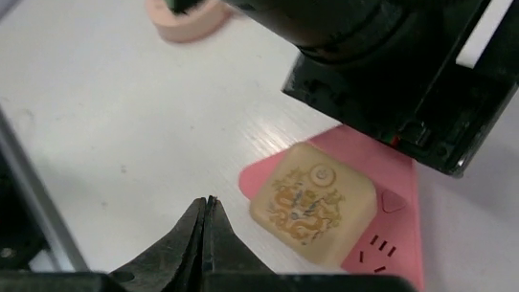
To make the pink triangular socket block at pixel [394, 245] bump the plug by a sideways shove, should the shove go leftward or rightward, as the camera sees it?
Answer:
leftward
A curtain drawn across the picture starting from the right side would cover which first, the plug or the pink triangular socket block at pixel [394, 245]?
Answer:
the pink triangular socket block
